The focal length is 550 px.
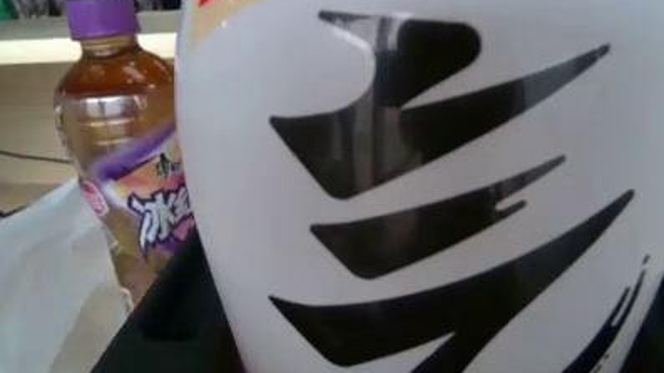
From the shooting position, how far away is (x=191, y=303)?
0.09 meters

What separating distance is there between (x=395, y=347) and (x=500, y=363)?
14 millimetres

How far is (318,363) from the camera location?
0.07m

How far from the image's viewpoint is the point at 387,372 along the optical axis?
7.0 cm

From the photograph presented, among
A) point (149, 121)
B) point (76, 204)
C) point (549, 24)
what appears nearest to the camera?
point (549, 24)

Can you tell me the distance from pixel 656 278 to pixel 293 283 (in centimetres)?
4.7

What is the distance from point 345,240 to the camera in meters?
0.06

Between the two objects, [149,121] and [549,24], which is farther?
[149,121]

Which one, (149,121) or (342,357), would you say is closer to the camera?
(342,357)

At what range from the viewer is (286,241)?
6.5cm

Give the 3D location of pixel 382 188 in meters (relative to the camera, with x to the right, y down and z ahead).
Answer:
(0.005, 0.000, 0.058)

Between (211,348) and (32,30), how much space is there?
48.6cm

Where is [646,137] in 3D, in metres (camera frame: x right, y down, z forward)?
(0.033, -0.005, 0.056)

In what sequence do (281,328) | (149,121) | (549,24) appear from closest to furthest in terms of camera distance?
(549,24) < (281,328) < (149,121)

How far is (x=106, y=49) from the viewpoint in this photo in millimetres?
259

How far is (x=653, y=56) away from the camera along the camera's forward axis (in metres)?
0.05

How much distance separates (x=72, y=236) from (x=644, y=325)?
31.8 cm

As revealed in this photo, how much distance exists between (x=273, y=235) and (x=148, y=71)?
222mm

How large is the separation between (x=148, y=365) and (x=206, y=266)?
24mm

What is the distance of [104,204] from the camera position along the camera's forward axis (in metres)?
0.27

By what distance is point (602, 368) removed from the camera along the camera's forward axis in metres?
0.07

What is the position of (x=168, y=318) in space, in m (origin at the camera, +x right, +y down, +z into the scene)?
(-0.026, 0.021, 0.088)
